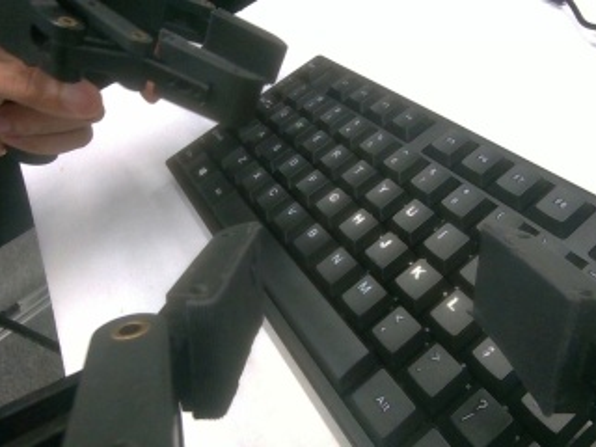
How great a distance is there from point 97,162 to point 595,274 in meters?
0.323

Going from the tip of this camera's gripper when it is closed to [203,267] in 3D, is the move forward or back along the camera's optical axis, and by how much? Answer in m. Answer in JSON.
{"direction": "back", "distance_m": 0.029}

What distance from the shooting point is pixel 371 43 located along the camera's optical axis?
304mm

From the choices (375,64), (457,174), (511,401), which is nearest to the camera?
(511,401)

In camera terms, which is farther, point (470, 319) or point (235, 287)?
point (470, 319)

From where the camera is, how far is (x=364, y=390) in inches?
5.23

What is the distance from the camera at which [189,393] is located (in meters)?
0.072

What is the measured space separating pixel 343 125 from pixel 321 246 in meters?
0.083

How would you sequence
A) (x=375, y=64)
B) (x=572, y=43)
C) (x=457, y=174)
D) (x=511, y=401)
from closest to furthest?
(x=511, y=401), (x=457, y=174), (x=572, y=43), (x=375, y=64)

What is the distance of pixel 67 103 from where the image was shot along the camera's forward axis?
0.647 feet

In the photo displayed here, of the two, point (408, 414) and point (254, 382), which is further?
point (254, 382)

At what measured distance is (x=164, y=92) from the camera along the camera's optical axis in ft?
0.544

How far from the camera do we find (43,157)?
0.246 m

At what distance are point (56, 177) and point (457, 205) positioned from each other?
302 millimetres

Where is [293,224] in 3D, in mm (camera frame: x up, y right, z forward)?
(0, -2, 189)

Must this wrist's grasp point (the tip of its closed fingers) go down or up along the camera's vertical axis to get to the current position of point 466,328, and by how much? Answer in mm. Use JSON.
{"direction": "down", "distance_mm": 29}

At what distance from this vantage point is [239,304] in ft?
0.273

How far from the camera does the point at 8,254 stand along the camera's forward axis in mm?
1410

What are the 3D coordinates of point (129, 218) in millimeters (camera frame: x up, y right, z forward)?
(3, -106, 266)

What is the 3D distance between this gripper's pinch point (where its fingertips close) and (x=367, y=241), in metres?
0.060

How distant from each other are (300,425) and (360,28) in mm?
294

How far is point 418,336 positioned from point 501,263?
0.201 ft

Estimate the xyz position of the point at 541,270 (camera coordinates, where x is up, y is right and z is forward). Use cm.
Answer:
(-0.9, 4.5, 7.1)

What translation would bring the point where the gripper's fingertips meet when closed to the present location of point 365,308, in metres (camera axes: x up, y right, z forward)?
(-0.025, 0.007, 0.038)

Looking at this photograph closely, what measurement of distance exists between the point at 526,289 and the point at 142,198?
0.249m

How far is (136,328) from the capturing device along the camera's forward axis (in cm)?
7.0

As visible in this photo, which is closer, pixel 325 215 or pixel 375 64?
pixel 325 215
